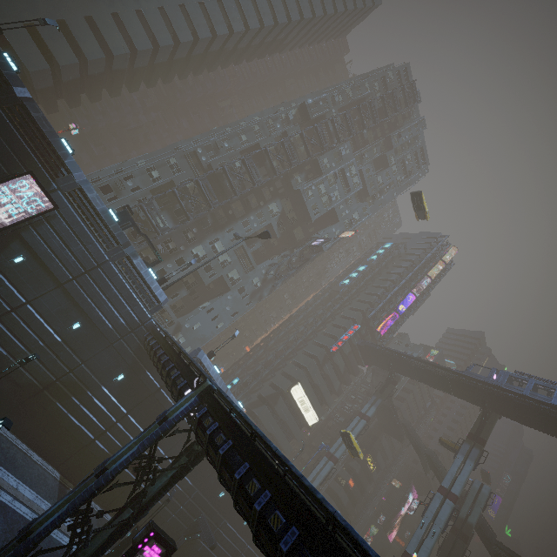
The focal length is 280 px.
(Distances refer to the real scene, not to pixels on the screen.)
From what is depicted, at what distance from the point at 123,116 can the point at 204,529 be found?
7209cm

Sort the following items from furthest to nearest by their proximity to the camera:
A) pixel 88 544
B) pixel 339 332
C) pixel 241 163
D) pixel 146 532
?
1. pixel 339 332
2. pixel 241 163
3. pixel 146 532
4. pixel 88 544

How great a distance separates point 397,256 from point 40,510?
75.6 metres

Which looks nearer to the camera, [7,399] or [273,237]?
[7,399]

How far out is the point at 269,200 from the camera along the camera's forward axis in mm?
46844

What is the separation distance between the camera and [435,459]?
50.5m

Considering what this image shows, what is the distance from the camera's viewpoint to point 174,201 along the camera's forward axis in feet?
124

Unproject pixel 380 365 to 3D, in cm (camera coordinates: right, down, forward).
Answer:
(2071, 1772, 5641)

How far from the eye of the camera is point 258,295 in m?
47.4

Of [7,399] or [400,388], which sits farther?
[400,388]

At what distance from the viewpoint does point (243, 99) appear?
7981 centimetres

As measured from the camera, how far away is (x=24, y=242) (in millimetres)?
19672

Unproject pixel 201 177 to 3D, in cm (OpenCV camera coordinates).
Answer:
(-1041, -1358, 3762)

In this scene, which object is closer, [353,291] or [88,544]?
[88,544]

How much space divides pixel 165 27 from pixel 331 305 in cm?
5430

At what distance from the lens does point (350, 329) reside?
5769 centimetres

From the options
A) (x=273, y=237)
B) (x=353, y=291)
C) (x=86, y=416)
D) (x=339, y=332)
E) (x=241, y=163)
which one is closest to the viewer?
(x=86, y=416)

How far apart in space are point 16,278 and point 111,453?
53.5 ft

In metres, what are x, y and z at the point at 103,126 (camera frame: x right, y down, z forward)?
(-37.23, -32.24, 59.12)

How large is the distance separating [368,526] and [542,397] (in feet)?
206

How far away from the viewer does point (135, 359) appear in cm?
2427

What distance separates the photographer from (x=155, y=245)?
37.5 metres

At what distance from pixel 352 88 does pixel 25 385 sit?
6602 cm
